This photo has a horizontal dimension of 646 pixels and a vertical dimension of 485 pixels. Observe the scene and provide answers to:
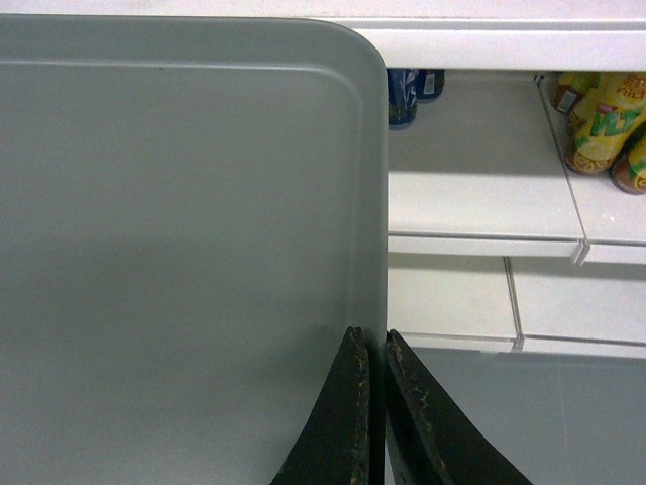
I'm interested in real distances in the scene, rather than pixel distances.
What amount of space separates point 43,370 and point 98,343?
14 mm

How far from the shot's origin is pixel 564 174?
0.621 meters

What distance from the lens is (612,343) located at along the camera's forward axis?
75.0cm

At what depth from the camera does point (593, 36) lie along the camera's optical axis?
31.6cm

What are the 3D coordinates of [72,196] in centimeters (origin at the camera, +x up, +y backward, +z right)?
(1.7, -13.3, -8.5)

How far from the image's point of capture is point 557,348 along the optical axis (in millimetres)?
762

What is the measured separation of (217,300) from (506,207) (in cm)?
56.4

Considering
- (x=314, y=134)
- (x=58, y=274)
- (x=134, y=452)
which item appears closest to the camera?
(x=134, y=452)

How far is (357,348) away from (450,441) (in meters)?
0.028

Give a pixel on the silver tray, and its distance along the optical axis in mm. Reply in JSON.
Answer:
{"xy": [181, 253], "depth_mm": 122}

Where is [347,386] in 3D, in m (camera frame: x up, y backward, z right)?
(-0.026, -0.077, 0.003)

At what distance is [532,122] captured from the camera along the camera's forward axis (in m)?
0.681

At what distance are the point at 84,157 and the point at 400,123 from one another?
59.8cm

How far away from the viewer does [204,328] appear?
0.110 m

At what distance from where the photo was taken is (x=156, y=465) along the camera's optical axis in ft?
0.309

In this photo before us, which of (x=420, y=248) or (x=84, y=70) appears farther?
(x=420, y=248)

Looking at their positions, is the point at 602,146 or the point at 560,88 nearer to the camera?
the point at 602,146

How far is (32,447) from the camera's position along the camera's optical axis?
0.321ft
